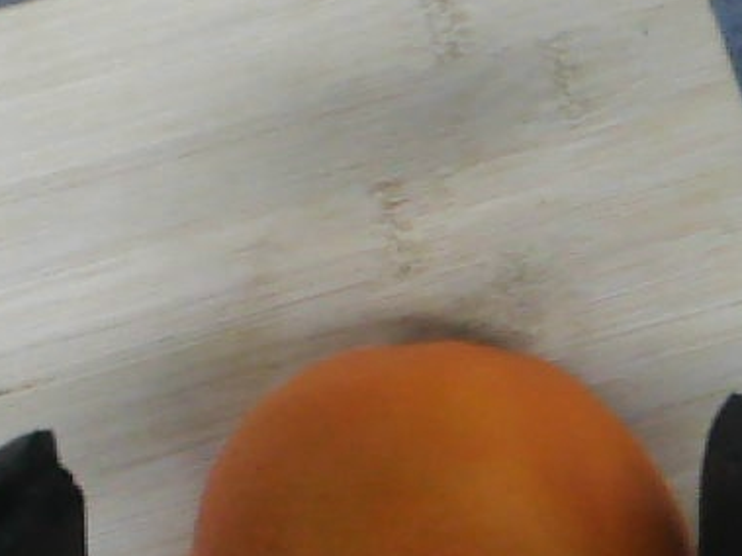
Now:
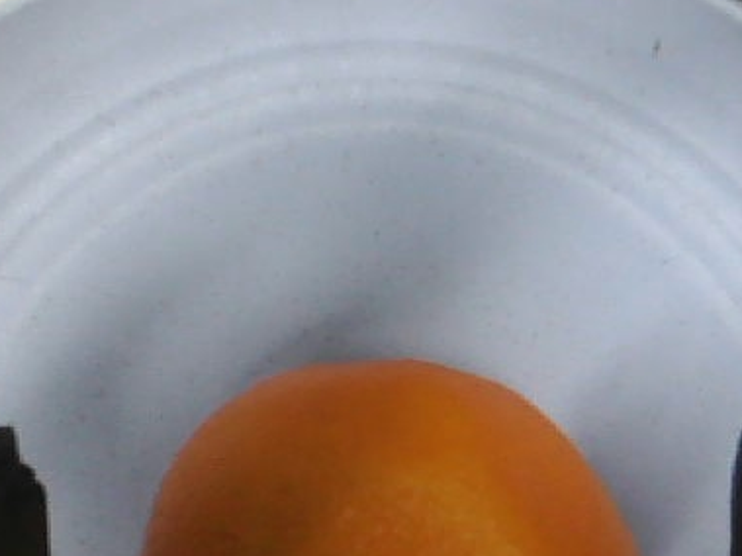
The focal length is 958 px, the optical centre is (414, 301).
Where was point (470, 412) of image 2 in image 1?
moved
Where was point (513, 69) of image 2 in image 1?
out of view
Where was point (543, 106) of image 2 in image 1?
out of view
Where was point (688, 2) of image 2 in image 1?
out of view
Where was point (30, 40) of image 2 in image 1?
out of view
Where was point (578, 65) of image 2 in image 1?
out of view
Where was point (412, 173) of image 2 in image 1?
out of view
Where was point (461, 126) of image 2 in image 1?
out of view
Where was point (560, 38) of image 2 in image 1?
out of view
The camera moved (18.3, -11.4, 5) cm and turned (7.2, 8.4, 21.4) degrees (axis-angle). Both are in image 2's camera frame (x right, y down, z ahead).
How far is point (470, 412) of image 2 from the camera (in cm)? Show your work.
Match in image 1: it moved, so can't triangulate
Depth by eye ≈ 13.5 cm
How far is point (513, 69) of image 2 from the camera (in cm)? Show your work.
Match in image 1: out of view, so can't triangulate
Depth by eye ≈ 19.1 cm
